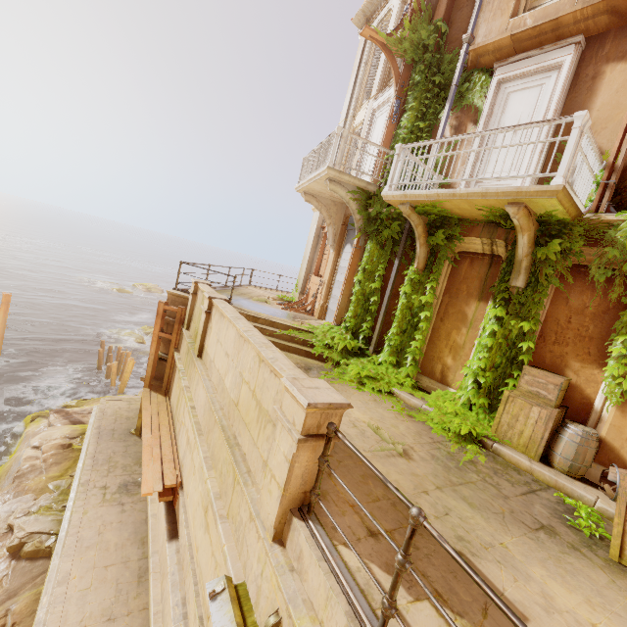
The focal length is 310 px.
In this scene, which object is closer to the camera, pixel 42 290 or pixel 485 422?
pixel 485 422

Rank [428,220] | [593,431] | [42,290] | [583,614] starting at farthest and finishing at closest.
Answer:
[42,290], [428,220], [593,431], [583,614]

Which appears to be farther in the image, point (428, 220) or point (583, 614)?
point (428, 220)

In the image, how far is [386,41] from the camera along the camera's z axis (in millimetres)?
8750

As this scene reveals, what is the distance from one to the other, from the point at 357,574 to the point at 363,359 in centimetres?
624

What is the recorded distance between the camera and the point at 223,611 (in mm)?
3148

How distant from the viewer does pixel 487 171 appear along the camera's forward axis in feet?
24.6

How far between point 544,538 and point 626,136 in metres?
6.66

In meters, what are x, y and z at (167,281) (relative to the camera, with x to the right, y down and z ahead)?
(-32.85, -7.14, 70.31)

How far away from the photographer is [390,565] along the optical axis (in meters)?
2.85

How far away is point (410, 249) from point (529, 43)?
4.99 meters

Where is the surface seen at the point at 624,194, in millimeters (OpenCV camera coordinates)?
(5585, -2137, 5629)

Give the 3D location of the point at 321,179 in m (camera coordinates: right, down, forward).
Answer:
(0.26, -4.12, 9.65)

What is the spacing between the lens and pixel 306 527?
3.03m

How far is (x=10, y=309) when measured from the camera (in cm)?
2981

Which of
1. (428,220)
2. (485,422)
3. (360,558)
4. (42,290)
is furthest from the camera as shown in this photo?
(42,290)

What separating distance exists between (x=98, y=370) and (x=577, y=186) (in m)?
24.5

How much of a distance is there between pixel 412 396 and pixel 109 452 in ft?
30.2

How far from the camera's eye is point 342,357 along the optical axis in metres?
8.83

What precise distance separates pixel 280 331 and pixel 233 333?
11.9ft

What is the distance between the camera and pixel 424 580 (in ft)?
9.16

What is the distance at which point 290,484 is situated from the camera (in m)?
3.13

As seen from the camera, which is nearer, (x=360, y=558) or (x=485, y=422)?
(x=360, y=558)
